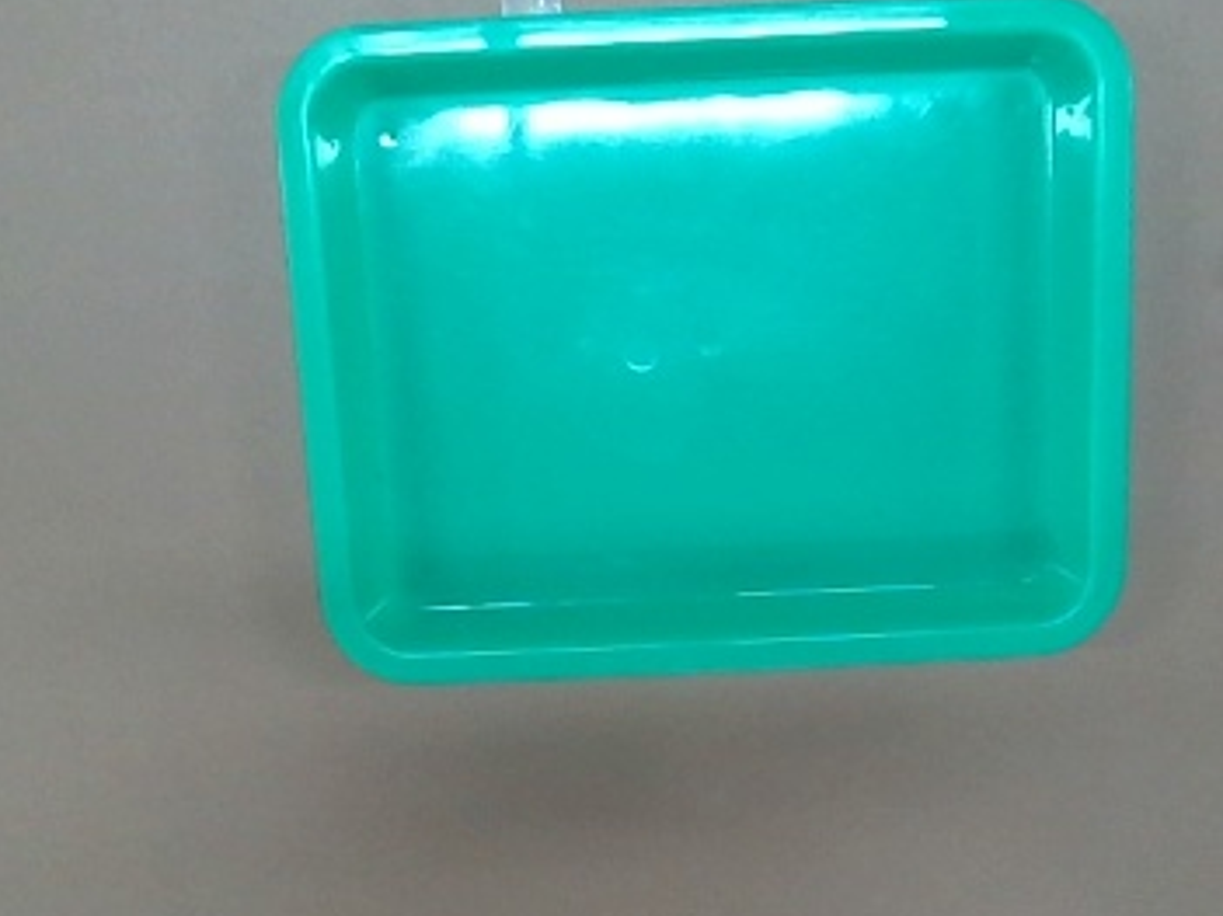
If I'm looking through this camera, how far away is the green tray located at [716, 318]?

574 mm

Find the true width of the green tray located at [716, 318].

333 mm

